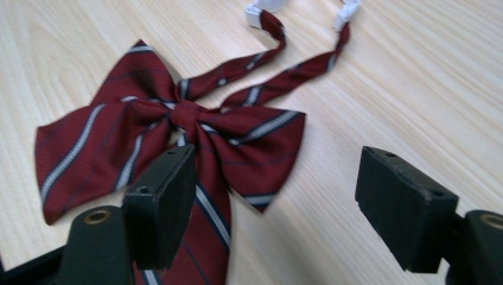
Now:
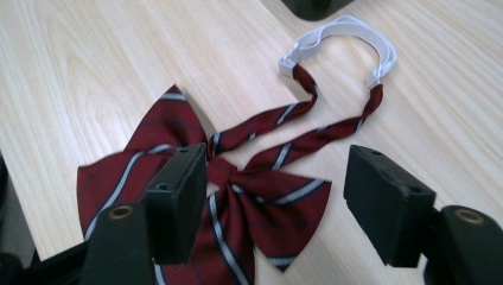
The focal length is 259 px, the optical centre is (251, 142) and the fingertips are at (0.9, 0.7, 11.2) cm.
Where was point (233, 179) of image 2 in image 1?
[202, 118]
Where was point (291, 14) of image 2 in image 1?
out of view
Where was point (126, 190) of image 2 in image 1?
[89, 141]
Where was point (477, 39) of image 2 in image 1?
out of view
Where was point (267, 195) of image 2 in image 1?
[239, 130]
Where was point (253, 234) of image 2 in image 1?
[226, 173]
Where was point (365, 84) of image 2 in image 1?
[333, 29]
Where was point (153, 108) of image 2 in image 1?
[119, 63]
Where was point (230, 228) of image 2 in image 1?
[202, 168]
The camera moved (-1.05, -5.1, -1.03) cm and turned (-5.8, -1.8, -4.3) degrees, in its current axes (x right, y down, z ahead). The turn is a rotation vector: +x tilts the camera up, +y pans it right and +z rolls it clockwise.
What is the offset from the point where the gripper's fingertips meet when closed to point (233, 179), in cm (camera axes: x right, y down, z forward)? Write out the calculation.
In image 1: (202, 118)
Lens distortion: small
Corrected for the turn = (202, 118) rotated by (5.8, 1.8, 4.3) degrees = (213, 88)
Disparity in y = 88 - 179 = -91 px
Pixels from centre = 88 - 142 = -54 px
Depth = (focal length · move down - pixels from centre · move ahead) / disparity = (259 · (-5.1) - (-54) · (-1.03)) / (-91) = (-1320.9 - 55.62) / (-91) = -1376.52 / (-91) = 15.1 cm
Right of the camera = (x - centre x) · depth / focal length = (233 - 251) · 15.1 / 259 = -1.0 cm
Down from the camera = (y - centre y) · depth / focal length = (179 - 142) · 15.1 / 259 = 2.2 cm
From the fingertips = (right, down, depth) - fingertips = (-1.0, 2.2, 15.1) - (0.9, 0.7, 11.2) = (-1.9, 1.5, 3.9) cm
Between the fingers? no
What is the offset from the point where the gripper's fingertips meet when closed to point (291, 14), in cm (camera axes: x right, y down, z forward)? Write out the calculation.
In image 1: out of view, so can't triangulate
Estimated depth ≈ 19.7 cm
Right of the camera = (x - centre x) · depth / focal length = (291 - 251) · 19.7 / 259 = 3.0 cm
Down from the camera = (y - centre y) · depth / focal length = (14 - 142) · 19.7 / 259 = -9.7 cm
From the fingertips = (right, down, depth) - fingertips = (3.0, -9.7, 19.7) - (0.9, 0.7, 11.2) = (2.1, -10.4, 8.5) cm
Between the fingers? no
